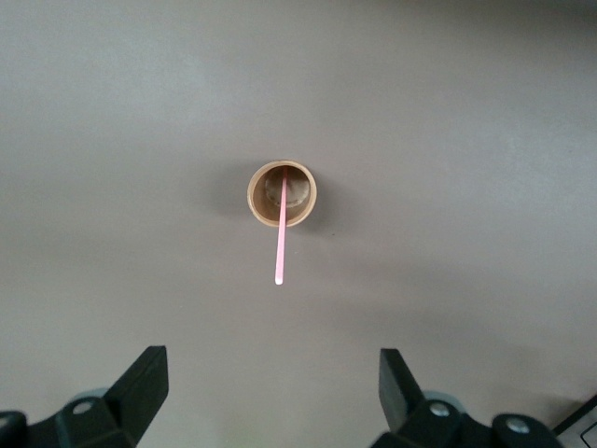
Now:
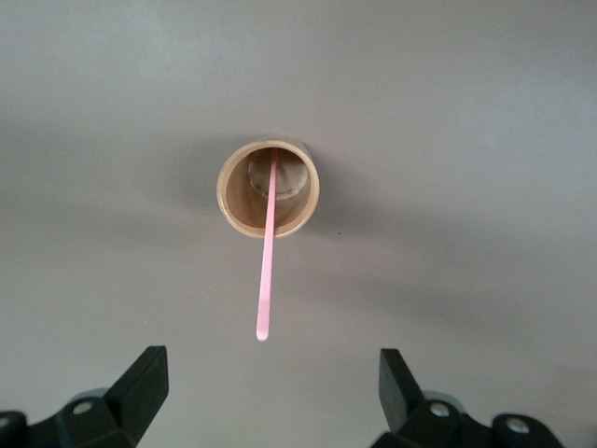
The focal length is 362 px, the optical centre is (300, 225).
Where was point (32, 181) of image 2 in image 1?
[103, 194]
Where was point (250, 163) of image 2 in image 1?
[266, 180]
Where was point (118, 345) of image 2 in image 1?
[157, 326]
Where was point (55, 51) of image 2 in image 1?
[130, 101]
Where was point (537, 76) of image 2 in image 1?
[474, 117]
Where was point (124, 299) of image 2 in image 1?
[165, 287]
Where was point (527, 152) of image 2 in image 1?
[472, 172]
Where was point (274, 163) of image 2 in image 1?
[285, 179]
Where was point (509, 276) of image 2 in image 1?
[467, 269]
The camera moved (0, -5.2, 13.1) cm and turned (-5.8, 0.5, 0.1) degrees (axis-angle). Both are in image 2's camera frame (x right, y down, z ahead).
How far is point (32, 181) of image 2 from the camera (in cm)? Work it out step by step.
Match in image 1: (103, 194)
Lens distortion: small
Without the rotation = (103, 194) rotated by (5.8, -0.5, -0.1) degrees = (96, 157)
Disparity in x = 96 - 32 = 64 px
Pixels from centre = 96 - 300 = -204 px
Depth = (focal length · move right - pixels from centre · move ahead) / disparity = (362 · 0 - (-204) · 13.1) / 64 = (0 - (-2672.4)) / 64 = 2672.4 / 64 = 41.8 cm
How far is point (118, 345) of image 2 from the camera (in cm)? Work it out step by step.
Match in image 1: (157, 326)
Lens distortion: small
Without the rotation = (157, 326) rotated by (5.8, -0.5, -0.1) degrees = (157, 288)
Disparity in y = 288 - 345 = -57 px
Pixels from centre = 288 - 225 = 63 px
Depth = (focal length · move down - pixels from centre · move ahead) / disparity = (362 · (-5.2) - 63 · 13.1) / (-57) = (-1882.4 - 825.3) / (-57) = -2707.7 / (-57) = 47.5 cm
